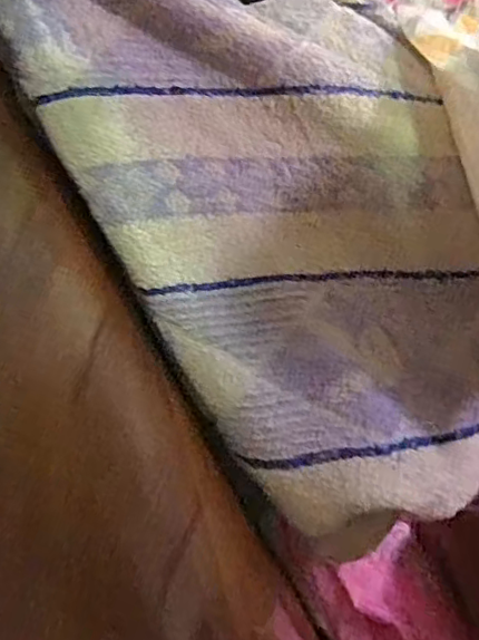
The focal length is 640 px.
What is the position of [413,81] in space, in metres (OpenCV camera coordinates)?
(0.112, -0.152, 0.389)

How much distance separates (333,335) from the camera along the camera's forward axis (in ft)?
1.199

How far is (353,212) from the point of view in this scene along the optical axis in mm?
375

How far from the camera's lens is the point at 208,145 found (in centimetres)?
35.5

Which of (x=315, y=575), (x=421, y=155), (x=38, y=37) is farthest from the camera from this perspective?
(x=315, y=575)

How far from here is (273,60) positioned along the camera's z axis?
0.350 m

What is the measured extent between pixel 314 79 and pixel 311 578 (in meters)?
0.295

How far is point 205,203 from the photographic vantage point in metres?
0.355

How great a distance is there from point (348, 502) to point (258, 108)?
21.2 cm

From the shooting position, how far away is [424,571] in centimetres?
45.1

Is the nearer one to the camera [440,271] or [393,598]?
[440,271]

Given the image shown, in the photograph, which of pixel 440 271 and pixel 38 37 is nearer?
pixel 38 37

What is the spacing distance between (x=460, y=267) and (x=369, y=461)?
12.5 centimetres

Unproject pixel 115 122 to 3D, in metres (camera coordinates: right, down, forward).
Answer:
(-0.069, -0.110, 0.337)

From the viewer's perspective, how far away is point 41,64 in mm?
323

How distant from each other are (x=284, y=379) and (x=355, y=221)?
0.327ft

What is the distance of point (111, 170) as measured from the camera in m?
0.340

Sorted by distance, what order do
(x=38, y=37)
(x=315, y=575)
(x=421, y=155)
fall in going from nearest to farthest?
(x=38, y=37) → (x=421, y=155) → (x=315, y=575)

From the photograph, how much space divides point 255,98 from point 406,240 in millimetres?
122

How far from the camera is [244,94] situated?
1.166ft

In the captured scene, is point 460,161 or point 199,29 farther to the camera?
point 460,161

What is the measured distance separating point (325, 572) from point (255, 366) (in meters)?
0.146

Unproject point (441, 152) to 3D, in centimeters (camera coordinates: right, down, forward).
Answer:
(12.1, -10.2, 37.6)
